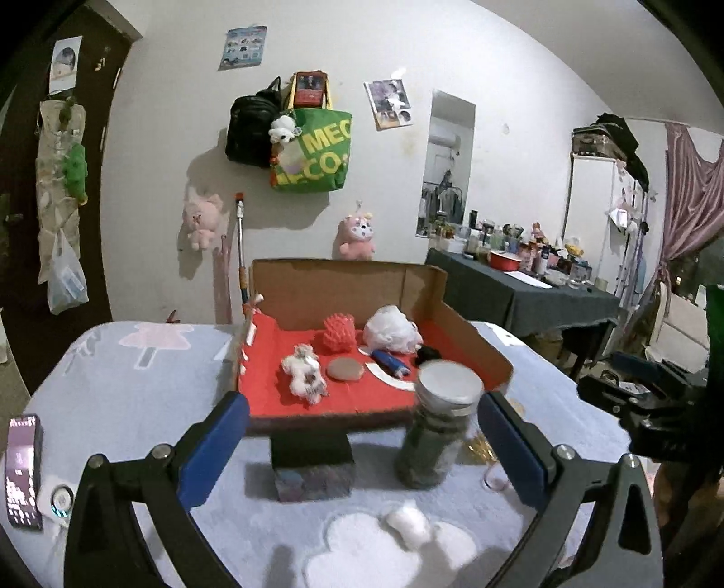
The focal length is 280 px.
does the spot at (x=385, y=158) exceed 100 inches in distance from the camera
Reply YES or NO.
NO

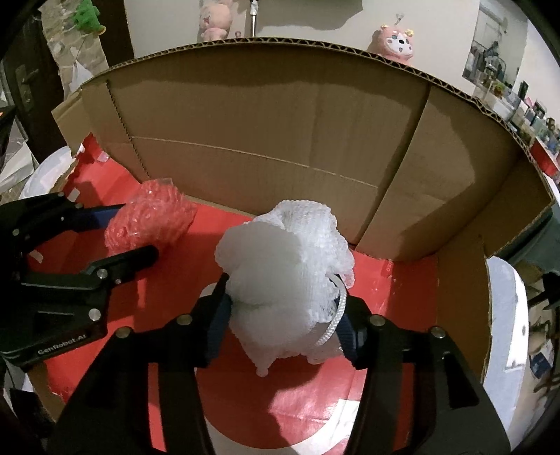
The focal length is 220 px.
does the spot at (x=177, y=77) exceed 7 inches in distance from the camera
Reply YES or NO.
NO

